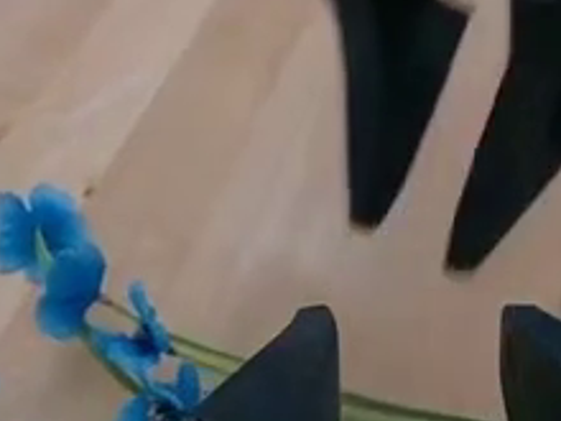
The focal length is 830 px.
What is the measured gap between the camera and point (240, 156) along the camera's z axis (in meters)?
0.356

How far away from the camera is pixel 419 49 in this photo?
231 mm

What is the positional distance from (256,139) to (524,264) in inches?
4.95

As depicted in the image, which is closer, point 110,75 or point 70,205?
point 70,205

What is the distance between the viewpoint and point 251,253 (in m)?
0.325

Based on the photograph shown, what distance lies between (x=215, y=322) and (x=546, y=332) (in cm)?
22.3

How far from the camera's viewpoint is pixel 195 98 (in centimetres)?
37.8

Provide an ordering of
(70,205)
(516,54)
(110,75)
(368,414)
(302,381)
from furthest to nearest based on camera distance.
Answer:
(110,75), (70,205), (368,414), (516,54), (302,381)

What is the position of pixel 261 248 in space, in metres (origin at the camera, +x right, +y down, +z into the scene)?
(-0.007, 0.015, 0.326)

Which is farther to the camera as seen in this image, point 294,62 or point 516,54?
point 294,62

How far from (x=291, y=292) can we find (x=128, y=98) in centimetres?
12.5

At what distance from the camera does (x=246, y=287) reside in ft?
1.032

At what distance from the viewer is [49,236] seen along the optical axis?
322 millimetres

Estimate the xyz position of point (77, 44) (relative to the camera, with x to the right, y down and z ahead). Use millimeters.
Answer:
(-95, -78, 398)

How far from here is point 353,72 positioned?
0.220m

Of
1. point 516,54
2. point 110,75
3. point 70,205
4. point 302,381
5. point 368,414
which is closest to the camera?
point 302,381

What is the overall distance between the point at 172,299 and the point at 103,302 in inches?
0.97

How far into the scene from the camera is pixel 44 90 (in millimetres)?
378

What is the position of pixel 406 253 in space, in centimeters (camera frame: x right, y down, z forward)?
(5.1, 1.7, 32.8)

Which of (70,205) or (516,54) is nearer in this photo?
(516,54)

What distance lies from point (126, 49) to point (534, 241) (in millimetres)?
208

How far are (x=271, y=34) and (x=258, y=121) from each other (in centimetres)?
6.1

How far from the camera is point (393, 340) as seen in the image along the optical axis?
302 millimetres
